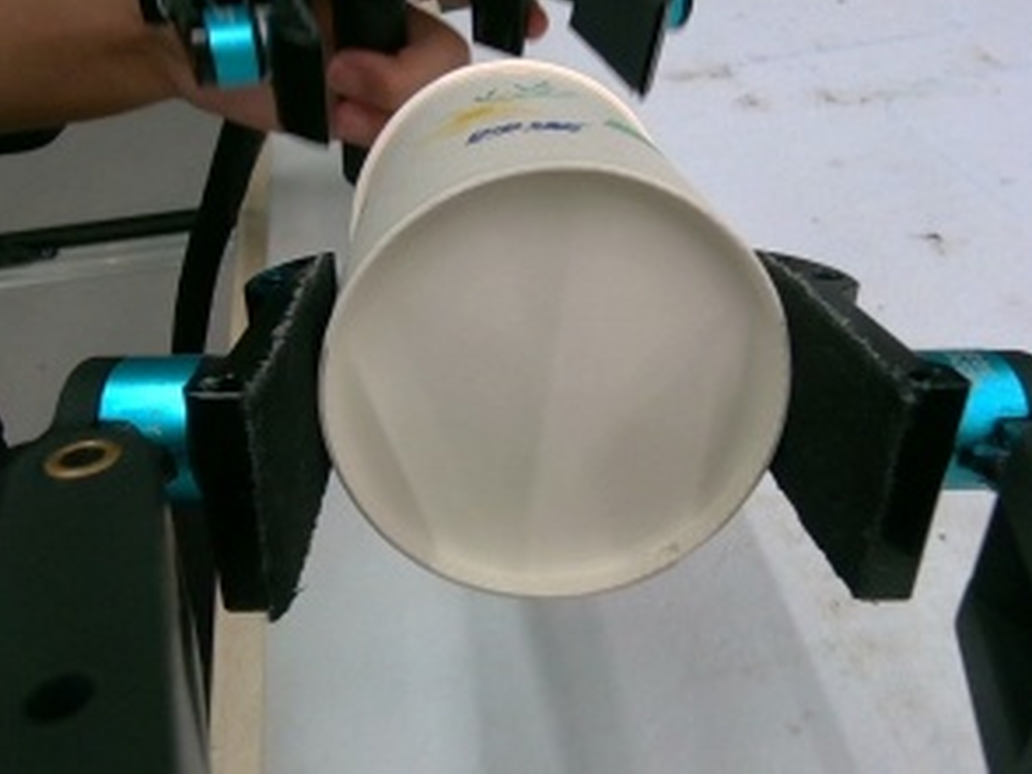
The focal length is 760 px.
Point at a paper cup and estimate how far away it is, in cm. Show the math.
Pixel: (550, 390)
Opposite edges: (353, 496), (698, 200)
Apparent size = √((698 - 353)² + (496 - 200)²) = 455 px
True size ≈ 5.0 cm
Distance = focal length × true size / apparent size = 760 × 5.0 / 455 = 8.4 cm
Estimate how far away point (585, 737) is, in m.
0.174
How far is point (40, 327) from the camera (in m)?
1.302
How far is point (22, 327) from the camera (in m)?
1.305
